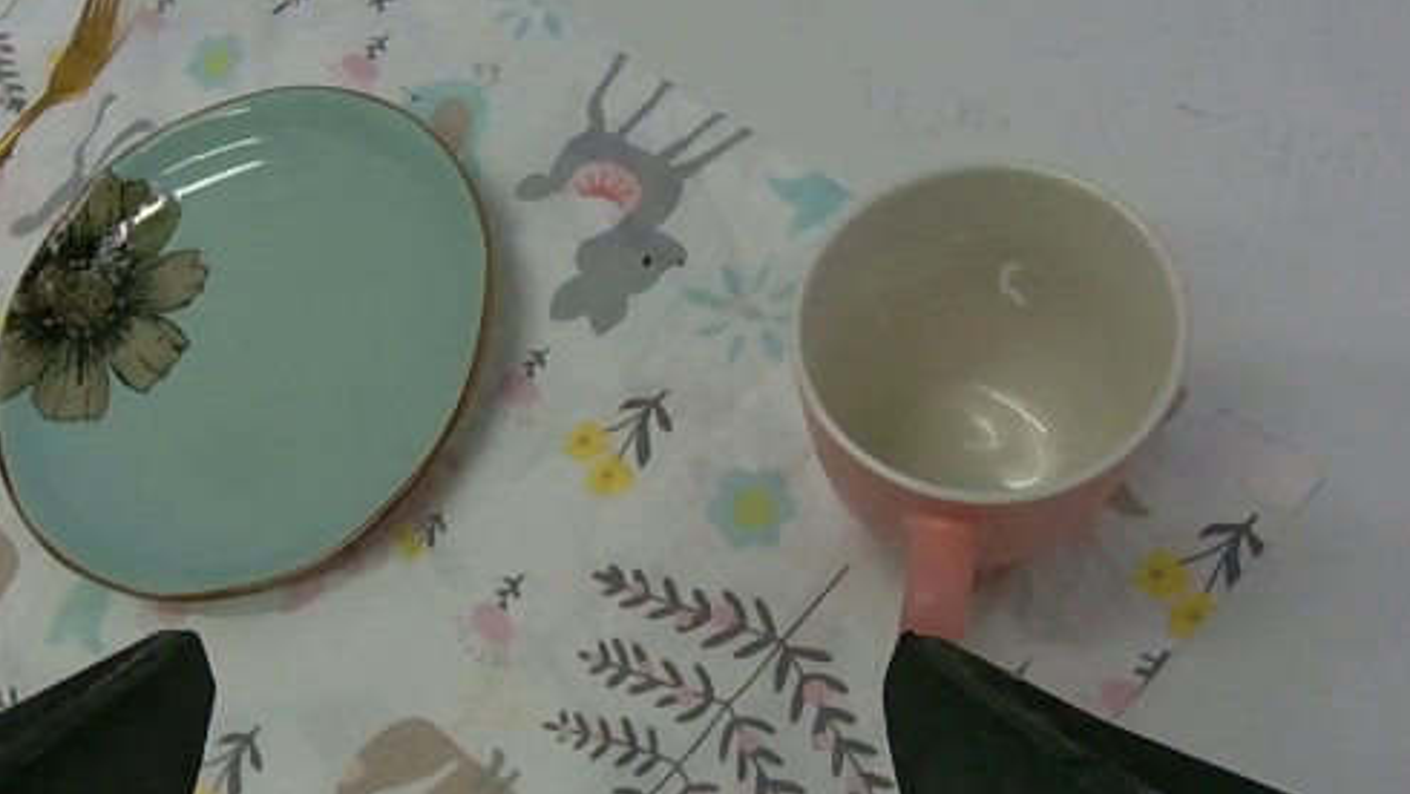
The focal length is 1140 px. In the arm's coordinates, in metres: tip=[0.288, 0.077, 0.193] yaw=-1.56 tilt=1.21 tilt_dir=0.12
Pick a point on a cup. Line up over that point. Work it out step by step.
Cup: at (994, 312)
Going straight down, the gripper lands at: (734, 783)
Error right in the picture ~ 0.081 m
Error up in the picture ~ 0.114 m
Picture right, in the arm's axes = (cos(yaw), sin(yaw)) = (cos(-1.56), sin(-1.56)) = (0.011, -1.000)
Picture up, in the arm's axes = (-sin(yaw), cos(yaw)) = (1.000, 0.011)
Move = error right * picture right + error up * picture up = 0.081 * (0.011, -1.000) + 0.114 * (1.000, 0.011) = (0.115, -0.080) m
Goal = tip + move = (0.288, 0.077) + (0.115, -0.080) = (0.403, -0.003) m
Length of the move = sqrt(0.115**2 + (-0.080)**2) = 0.140 m
Lined up already (within 0.02 m)? 0.140 >= 0.02, so no
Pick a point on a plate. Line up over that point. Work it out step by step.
Plate: at (246, 326)
Going straight down, the gripper lands at: (734, 783)
Error right in the picture ~ -0.167 m
Error up in the picture ~ 0.167 m
Picture right, in the arm's axes = (cos(yaw), sin(yaw)) = (cos(-1.56), sin(-1.56)) = (0.011, -1.000)
Picture up, in the arm's axes = (-sin(yaw), cos(yaw)) = (1.000, 0.011)
Move = error right * picture right + error up * picture up = -0.167 * (0.011, -1.000) + 0.167 * (1.000, 0.011) = (0.165, 0.169) m
Goal = tip + move = (0.288, 0.077) + (0.165, 0.169) = (0.453, 0.246) m
Length of the move = sqrt(0.165**2 + 0.169**2) = 0.236 m
Lined up already (within 0.02 m)? 0.236 >= 0.02, so no
